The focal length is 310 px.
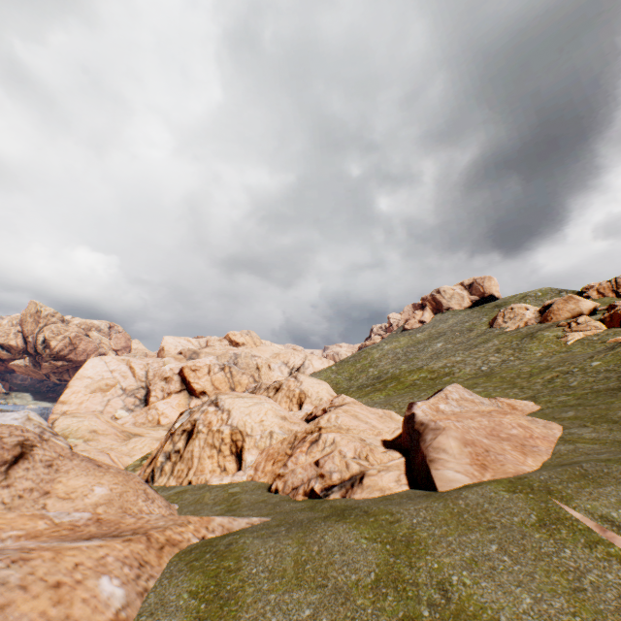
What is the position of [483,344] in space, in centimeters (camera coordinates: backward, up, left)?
(-6228, -691, -3474)

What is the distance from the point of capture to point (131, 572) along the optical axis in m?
5.55

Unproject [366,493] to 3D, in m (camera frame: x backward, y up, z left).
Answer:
(-10.12, -5.96, -1.82)

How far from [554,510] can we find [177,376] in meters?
79.7

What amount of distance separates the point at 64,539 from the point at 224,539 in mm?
3094

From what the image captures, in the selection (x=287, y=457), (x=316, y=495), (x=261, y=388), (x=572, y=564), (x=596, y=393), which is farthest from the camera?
(x=261, y=388)

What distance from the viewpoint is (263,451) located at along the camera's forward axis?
1938 cm

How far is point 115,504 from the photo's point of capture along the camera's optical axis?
11.1m

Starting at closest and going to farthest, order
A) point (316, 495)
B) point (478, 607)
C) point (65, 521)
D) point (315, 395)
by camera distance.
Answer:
point (478, 607) → point (65, 521) → point (316, 495) → point (315, 395)

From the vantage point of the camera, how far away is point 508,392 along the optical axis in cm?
2748

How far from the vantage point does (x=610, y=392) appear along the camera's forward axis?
1766 cm

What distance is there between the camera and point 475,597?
415cm

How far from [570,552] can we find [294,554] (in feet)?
14.2

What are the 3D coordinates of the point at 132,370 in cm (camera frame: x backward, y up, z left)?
(-7938, -1525, 4552)

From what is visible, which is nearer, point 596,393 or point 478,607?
point 478,607

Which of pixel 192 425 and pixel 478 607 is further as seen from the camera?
pixel 192 425

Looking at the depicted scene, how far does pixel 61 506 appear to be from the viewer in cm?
1004

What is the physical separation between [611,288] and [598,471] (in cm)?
9439

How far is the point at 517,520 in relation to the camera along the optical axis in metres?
5.50

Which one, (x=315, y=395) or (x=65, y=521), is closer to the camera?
(x=65, y=521)

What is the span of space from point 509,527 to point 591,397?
18116 mm

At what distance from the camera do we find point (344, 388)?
224ft

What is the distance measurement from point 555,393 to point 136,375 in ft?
278
